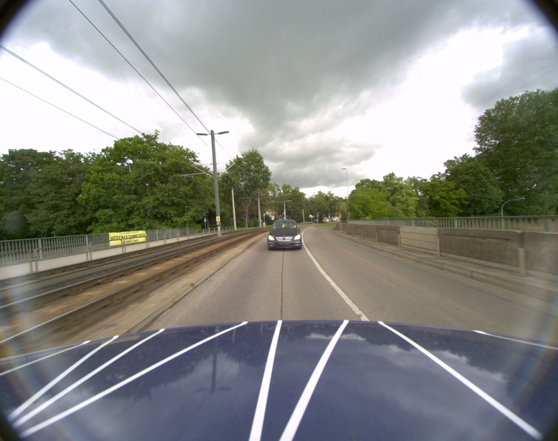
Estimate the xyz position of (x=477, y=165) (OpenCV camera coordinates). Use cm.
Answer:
(5024, -1456, 4996)

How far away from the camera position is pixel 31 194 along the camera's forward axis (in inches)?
1217

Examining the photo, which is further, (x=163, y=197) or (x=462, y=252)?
(x=163, y=197)

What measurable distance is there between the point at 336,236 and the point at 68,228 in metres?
38.6

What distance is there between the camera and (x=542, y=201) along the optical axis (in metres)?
50.0

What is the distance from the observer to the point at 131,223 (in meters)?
23.3

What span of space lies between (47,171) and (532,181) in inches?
4062

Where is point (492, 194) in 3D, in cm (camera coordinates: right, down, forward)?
(5229, -695, 4828)

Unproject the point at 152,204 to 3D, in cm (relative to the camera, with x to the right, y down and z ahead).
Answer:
(-1501, -217, 2302)

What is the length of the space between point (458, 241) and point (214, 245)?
12140 mm

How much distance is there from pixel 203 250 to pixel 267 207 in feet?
167

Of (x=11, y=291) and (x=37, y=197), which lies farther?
(x=37, y=197)

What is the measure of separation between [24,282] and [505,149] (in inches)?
3453

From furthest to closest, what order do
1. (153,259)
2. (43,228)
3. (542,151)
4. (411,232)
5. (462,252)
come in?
1. (542,151)
2. (43,228)
3. (153,259)
4. (411,232)
5. (462,252)

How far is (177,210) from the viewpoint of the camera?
26.0 metres

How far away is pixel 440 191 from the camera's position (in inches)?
1957

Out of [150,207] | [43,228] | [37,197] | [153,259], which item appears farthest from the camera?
[37,197]

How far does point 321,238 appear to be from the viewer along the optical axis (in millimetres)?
14401

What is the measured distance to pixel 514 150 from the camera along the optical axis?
50122mm

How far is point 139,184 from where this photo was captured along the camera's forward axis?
78.0ft

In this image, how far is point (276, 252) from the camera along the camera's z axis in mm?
9021

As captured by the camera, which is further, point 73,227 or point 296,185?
point 296,185

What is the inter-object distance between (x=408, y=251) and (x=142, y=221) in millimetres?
26856
